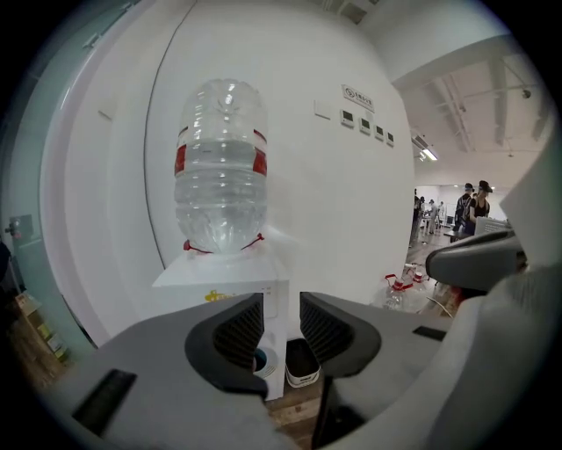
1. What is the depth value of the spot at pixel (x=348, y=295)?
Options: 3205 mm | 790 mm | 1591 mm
790 mm
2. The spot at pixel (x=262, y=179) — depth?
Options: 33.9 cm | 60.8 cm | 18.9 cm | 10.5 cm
33.9 cm
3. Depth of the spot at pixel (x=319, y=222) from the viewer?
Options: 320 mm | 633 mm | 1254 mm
633 mm
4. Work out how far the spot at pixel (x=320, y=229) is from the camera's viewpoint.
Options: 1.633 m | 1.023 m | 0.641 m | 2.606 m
0.641 m
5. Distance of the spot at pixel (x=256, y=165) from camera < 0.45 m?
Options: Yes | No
Yes
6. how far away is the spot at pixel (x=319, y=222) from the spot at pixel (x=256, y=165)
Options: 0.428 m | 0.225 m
0.428 m
